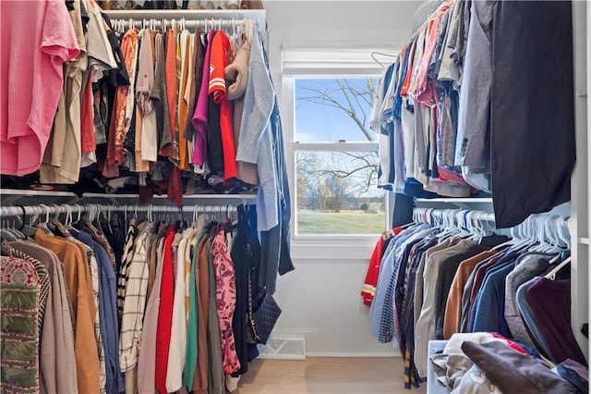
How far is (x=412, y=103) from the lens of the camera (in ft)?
4.97

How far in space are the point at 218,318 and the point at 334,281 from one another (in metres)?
0.92

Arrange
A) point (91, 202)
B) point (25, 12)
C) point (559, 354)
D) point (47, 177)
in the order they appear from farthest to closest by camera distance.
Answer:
point (91, 202) → point (47, 177) → point (25, 12) → point (559, 354)

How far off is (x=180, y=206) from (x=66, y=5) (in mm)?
826

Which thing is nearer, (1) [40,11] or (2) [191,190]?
(1) [40,11]

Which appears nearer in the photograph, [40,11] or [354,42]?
[40,11]

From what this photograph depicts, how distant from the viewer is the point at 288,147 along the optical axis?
93.7 inches

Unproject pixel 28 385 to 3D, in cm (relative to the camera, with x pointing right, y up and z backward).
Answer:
(-78, -55, -113)

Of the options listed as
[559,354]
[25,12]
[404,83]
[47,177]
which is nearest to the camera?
[559,354]

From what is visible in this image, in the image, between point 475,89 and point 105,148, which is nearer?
point 475,89

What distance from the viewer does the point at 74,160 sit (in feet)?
4.07

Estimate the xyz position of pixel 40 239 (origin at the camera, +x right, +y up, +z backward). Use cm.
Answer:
(-89, -15, -135)

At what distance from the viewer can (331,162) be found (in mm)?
2416

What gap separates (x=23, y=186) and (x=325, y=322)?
65.5 inches

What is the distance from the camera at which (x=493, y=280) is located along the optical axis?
3.47 ft

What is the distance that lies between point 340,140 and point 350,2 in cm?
81

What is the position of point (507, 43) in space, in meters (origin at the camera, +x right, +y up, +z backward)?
(0.51, 0.37, -0.94)

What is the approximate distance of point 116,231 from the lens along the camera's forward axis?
5.67ft

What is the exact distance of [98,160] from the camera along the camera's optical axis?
1.52m

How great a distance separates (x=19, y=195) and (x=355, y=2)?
6.57ft

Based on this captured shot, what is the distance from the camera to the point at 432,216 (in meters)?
1.89

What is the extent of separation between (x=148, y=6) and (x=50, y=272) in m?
1.34

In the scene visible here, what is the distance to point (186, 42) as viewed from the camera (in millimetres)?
1554
